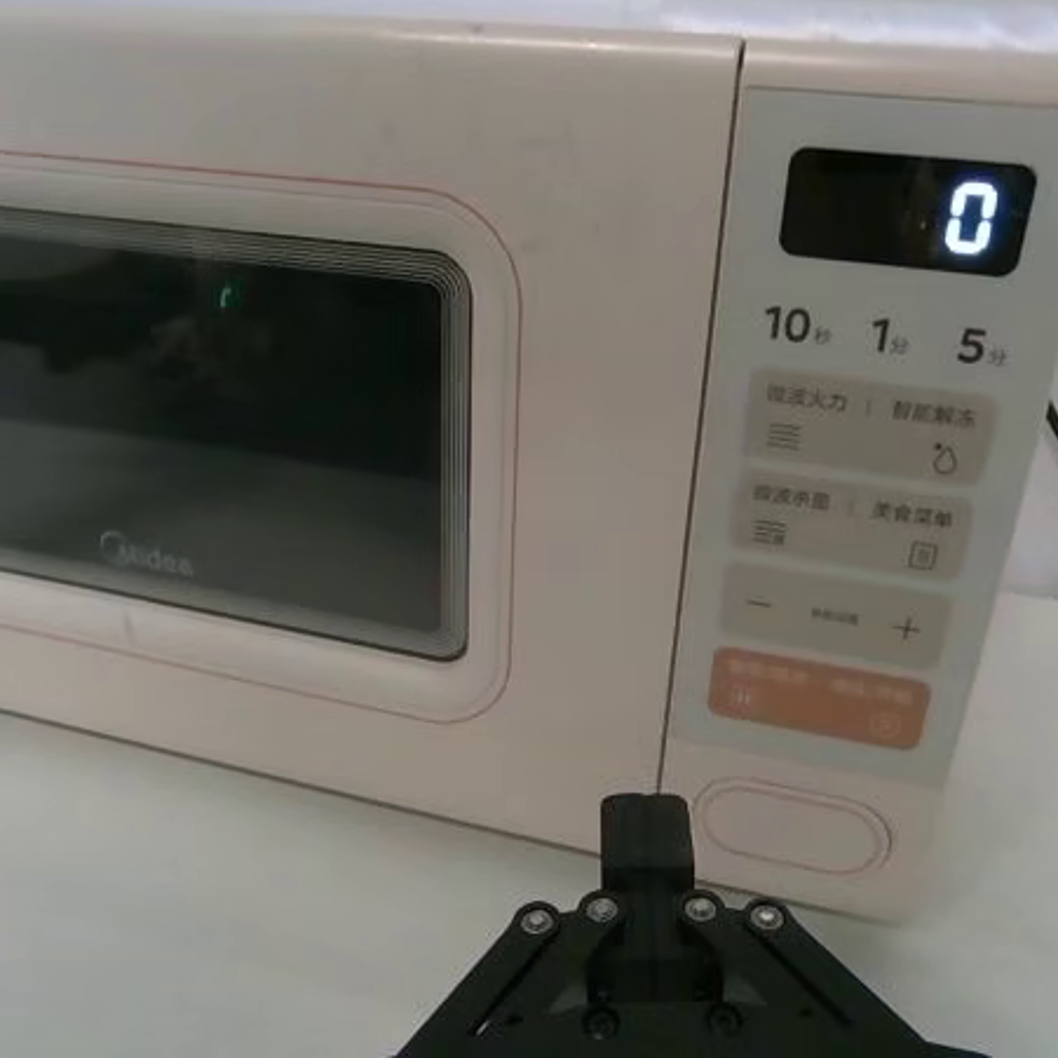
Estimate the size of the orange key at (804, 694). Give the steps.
Physical span ≈ 5.7 cm
Opposite edges: (712, 677), (922, 717)
Apparent span = √((922 - 712)² + (717 - 677)²) = 214 px
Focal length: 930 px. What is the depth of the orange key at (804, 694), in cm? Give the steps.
Distance = focal length × physical span / apparent span = 930 × 5.7 / 214 = 24.8 cm
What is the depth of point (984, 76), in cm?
19.2
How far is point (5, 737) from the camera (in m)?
0.347
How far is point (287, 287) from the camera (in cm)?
25.5
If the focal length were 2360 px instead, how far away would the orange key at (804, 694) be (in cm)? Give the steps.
Distance = focal length × physical span / apparent span = 2360 × 5.7 / 214 = 62.9 cm
